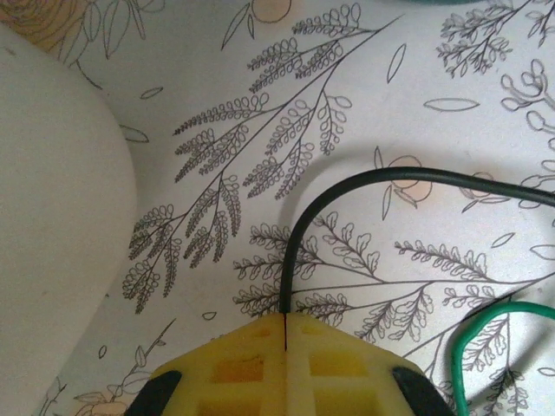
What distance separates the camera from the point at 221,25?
0.096m

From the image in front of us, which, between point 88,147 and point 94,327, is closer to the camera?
point 88,147

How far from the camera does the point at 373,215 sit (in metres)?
0.093

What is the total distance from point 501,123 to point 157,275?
105 millimetres

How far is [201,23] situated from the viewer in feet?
0.317

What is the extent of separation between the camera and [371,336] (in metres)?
0.094

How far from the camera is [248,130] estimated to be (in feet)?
0.315

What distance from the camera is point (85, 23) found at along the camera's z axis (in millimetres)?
100

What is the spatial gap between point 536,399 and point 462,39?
0.323 ft

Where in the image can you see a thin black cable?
[364,180]

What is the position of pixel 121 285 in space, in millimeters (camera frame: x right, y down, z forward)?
(-48, 23, 101)

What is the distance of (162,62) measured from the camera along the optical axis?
3.86 inches

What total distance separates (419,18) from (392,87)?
2.0cm

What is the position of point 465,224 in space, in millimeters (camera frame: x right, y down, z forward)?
(50, 4, 90)

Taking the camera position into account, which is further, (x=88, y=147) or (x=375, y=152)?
(x=375, y=152)

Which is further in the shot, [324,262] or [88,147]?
[324,262]

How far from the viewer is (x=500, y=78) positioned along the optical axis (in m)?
0.089
